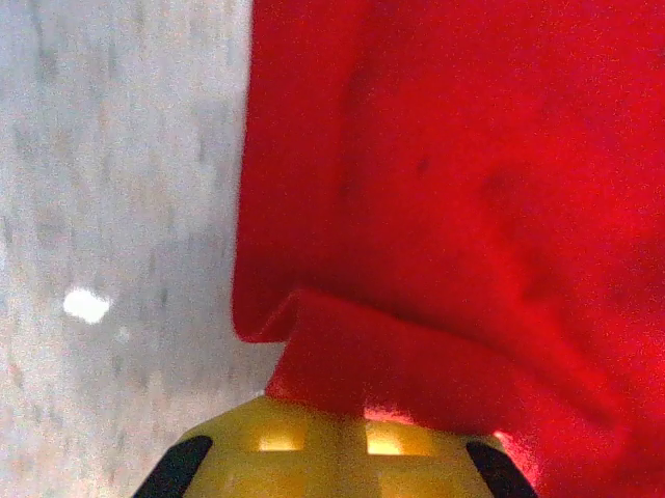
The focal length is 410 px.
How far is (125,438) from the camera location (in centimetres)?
9.8

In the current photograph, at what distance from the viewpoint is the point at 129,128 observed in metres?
0.081

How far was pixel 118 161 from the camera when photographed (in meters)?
0.083

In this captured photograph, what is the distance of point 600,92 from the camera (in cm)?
9.2

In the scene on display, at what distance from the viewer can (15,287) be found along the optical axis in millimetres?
86

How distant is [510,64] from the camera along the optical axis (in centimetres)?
8.8

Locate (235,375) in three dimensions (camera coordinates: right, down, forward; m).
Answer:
(-0.024, 0.031, 0.098)

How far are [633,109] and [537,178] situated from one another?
2.7cm

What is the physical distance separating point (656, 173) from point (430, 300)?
0.209 feet

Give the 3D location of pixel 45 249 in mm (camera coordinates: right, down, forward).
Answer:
(-61, 0, 85)

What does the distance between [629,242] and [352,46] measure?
8.4 cm

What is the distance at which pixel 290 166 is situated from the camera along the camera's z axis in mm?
88

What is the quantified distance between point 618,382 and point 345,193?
3.57 inches

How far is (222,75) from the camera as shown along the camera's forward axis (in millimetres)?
82

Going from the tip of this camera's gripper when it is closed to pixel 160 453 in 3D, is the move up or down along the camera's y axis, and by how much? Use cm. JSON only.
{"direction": "down", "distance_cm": 1.7}

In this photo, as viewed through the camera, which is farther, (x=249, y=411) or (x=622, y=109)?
(x=622, y=109)

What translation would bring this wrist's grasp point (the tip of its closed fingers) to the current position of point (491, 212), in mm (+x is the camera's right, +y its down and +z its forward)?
(37, -43, 3)

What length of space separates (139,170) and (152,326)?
0.035m

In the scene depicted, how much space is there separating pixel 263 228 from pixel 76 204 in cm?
3.9

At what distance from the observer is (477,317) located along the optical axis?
3.95 inches

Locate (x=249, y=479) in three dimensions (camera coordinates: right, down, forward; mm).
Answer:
(-12, 34, 60)

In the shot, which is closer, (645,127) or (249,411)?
(249,411)

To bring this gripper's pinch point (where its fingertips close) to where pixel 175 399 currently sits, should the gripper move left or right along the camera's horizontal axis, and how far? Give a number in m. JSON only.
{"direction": "left", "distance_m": 0.039}

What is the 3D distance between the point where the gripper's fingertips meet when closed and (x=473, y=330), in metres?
0.037
